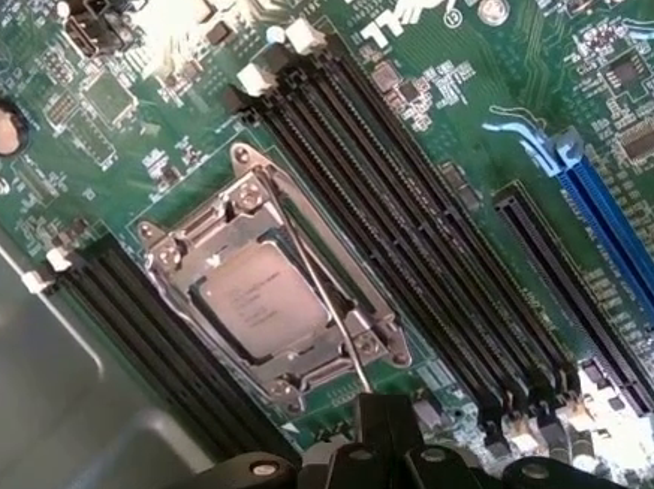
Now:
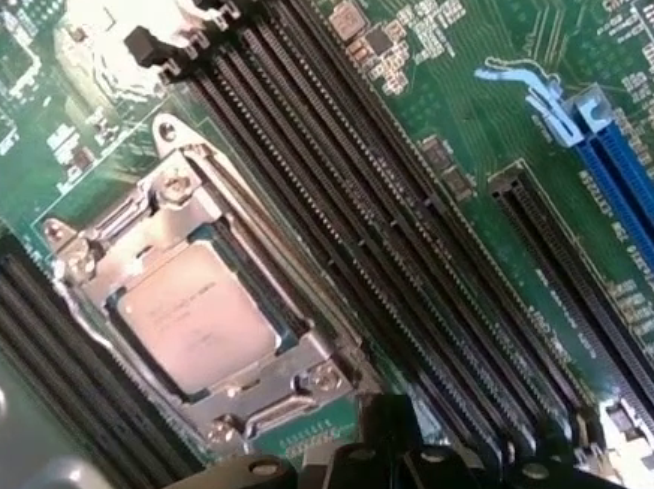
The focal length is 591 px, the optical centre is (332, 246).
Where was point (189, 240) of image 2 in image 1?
[259, 240]
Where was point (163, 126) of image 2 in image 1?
[238, 151]
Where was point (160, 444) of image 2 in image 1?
[230, 398]
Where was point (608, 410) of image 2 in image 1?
[583, 365]
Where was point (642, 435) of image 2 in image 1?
[609, 384]
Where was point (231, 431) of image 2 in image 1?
[289, 386]
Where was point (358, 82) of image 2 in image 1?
[393, 122]
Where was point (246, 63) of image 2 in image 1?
[306, 107]
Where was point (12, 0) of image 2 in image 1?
[117, 54]
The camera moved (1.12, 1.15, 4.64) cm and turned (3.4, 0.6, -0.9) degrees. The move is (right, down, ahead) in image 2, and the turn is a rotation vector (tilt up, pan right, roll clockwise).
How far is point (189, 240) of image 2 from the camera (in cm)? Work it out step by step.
Match in image 1: (259, 240)
Lens distortion: small
With the camera's turn undone = (259, 240) rotated by (-3.4, -0.6, 0.9) degrees = (252, 274)
Parallax in x = 252 − 189 = 63 px
Pixels from centre = 252 − 332 = -80 px
Depth = (focal length × move right − pixels from centre × move ahead) ÷ parallax = (591 × 1.12 − (-80) × 4.64) ÷ 63 = (661.92 − (-371.2)) ÷ 63 = 1033.12 ÷ 63 = 16.4 cm
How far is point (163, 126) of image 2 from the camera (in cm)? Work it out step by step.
Match in image 1: (238, 151)
Lens distortion: small
With the camera's turn undone = (238, 151) rotated by (-3.4, -0.6, 0.9) degrees = (234, 185)
Parallax in x = 234 − 163 = 71 px
Pixels from centre = 234 − 332 = -98 px
Depth = (focal length × move right − pixels from centre × move ahead) ÷ parallax = (591 × 1.12 − (-98) × 4.64) ÷ 71 = (661.92 − (-454.72)) ÷ 71 = 1116.64 ÷ 71 = 15.7 cm
